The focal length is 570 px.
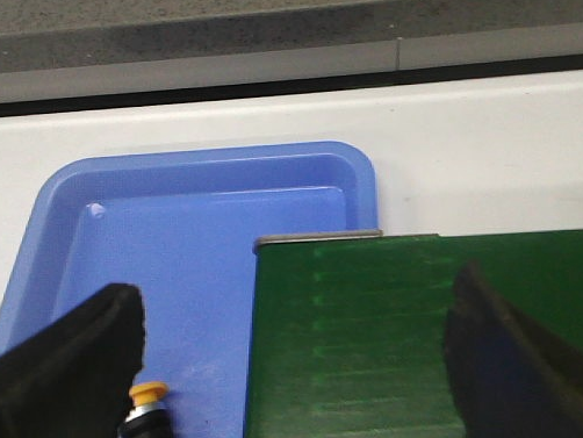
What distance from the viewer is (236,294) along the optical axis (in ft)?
1.335

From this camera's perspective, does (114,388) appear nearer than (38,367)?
No

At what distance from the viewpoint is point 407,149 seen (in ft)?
1.488

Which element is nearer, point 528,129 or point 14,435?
point 14,435

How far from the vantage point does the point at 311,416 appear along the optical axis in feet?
0.973

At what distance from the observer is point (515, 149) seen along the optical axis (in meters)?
0.440

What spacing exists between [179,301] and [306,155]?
0.141 metres

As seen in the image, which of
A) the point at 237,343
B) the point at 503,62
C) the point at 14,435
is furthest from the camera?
the point at 503,62

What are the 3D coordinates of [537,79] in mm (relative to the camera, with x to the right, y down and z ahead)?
(204, -116, 467)

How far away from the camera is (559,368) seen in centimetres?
8.1

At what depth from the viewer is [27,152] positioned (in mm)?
506

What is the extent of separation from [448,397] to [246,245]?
18.8 cm

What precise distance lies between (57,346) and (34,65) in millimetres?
449

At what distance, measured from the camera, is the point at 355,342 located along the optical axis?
1.023ft

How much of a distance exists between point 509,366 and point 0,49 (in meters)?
0.483

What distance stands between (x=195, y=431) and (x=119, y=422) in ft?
0.923

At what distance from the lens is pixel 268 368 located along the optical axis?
313 millimetres

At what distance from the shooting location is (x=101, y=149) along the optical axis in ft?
1.621

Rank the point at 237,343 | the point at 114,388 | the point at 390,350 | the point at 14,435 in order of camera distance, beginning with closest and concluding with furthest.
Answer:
the point at 14,435 → the point at 114,388 → the point at 390,350 → the point at 237,343

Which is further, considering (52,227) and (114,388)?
(52,227)

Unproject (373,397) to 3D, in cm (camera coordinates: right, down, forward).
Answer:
(4.2, 9.1, 29.6)

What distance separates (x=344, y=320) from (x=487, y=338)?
222mm

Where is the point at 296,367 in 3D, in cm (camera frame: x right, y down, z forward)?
(0.3, 7.9, 31.0)
